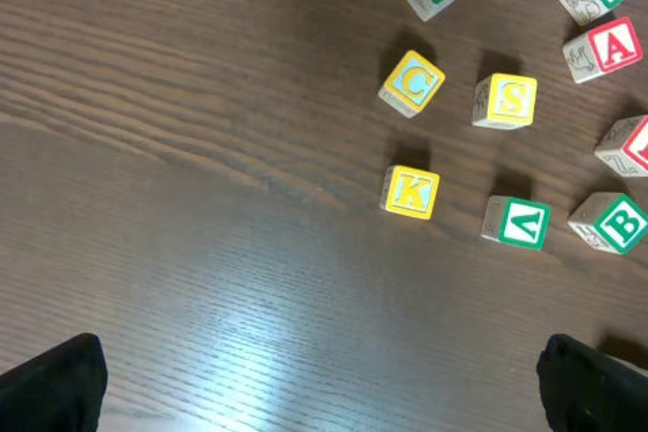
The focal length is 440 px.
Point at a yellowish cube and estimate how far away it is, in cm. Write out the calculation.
Location: (410, 189)
Endpoints: (383, 186), (435, 197)
Apparent size = sqrt((435 - 383)^2 + (197 - 186)^2) = 53 px
Actual size ≈ 3.4 cm
Depth = focal length * actual size / apparent size = 440 * 3.4 / 53 = 28.2 cm
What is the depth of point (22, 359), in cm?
32.3
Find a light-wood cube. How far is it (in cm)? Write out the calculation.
Location: (609, 222)
Endpoints: (590, 245), (630, 201)
Apparent size = sqrt((630 - 590)^2 + (245 - 201)^2) = 59 px
Actual size ≈ 3.9 cm
Depth = focal length * actual size / apparent size = 440 * 3.9 / 59 = 29.1 cm
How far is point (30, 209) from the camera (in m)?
0.317
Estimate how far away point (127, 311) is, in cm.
32.1
